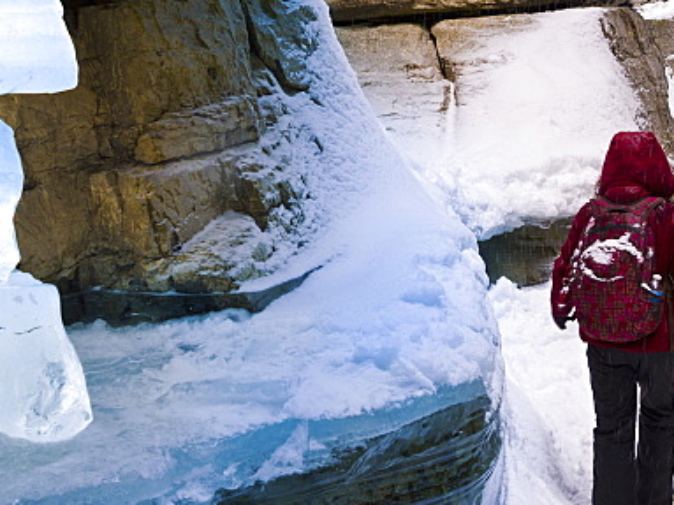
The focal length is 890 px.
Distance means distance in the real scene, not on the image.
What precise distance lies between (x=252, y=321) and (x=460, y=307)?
63cm

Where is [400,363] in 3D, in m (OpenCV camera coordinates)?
(0.16, 0.27, 2.34)

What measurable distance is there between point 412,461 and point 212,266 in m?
1.02

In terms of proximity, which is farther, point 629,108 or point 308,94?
point 629,108

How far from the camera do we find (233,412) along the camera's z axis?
2.14 metres

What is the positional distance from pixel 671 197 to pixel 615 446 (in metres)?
0.90

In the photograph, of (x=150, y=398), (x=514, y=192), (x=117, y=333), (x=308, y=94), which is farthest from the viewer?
(x=514, y=192)

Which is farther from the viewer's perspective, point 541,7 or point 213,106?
point 541,7

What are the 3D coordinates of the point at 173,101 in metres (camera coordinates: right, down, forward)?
(-0.55, -0.52, 2.96)

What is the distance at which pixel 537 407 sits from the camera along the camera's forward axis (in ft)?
13.9

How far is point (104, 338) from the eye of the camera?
8.88 ft

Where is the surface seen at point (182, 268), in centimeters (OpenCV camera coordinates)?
(-50, 4, 289)

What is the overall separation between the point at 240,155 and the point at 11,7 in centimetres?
142

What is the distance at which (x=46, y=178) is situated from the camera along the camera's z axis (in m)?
2.80

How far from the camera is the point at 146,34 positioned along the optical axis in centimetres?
288

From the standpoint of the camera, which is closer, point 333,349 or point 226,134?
point 333,349

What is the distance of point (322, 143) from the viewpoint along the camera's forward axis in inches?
140

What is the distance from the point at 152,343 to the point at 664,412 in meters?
1.87

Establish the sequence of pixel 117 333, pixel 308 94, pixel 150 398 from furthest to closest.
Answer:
pixel 308 94
pixel 117 333
pixel 150 398

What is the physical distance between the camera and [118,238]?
113 inches

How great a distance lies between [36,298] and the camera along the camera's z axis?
189 centimetres

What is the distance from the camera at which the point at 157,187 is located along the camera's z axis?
9.46 ft

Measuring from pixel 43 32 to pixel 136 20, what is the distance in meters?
1.07
